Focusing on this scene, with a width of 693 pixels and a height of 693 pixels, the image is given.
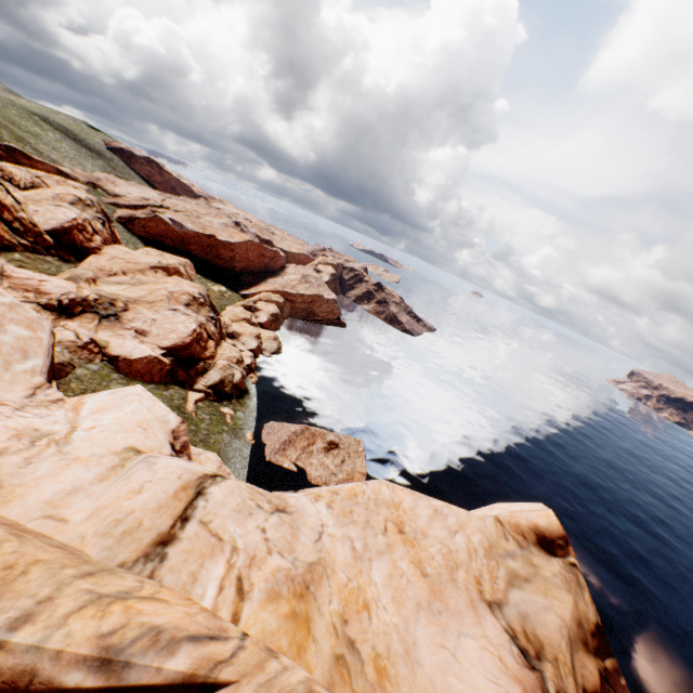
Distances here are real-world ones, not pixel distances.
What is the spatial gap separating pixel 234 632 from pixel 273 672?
99 cm

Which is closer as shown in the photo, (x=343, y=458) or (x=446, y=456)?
(x=343, y=458)

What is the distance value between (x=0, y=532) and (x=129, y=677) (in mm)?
3546

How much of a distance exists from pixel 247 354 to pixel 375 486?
4358 cm

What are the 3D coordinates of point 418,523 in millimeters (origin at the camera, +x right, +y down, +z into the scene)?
(2463, 6055, 11852)

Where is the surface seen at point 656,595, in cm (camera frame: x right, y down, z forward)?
(3998, 3203, 4466)

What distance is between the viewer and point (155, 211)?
7075 cm

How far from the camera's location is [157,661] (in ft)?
14.6

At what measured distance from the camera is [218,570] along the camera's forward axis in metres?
7.00

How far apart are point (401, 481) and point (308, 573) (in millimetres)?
39462

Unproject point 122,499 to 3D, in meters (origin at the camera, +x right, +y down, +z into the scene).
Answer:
(-4.94, 3.39, 7.66)

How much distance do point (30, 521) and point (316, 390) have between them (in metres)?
49.4

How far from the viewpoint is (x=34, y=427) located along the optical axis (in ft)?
34.2

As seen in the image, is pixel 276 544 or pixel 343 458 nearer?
pixel 276 544

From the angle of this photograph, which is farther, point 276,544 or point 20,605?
point 276,544

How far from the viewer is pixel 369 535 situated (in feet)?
35.6

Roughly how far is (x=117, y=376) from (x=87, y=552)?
33914 millimetres

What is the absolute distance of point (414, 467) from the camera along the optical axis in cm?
4847

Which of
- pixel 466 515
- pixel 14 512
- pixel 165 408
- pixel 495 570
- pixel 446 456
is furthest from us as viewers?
pixel 446 456

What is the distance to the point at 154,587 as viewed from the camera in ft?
19.4

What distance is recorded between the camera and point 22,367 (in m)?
13.2

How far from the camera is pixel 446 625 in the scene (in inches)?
345

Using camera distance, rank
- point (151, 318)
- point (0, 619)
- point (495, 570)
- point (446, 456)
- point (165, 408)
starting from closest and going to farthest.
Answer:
point (0, 619) < point (495, 570) < point (165, 408) < point (151, 318) < point (446, 456)
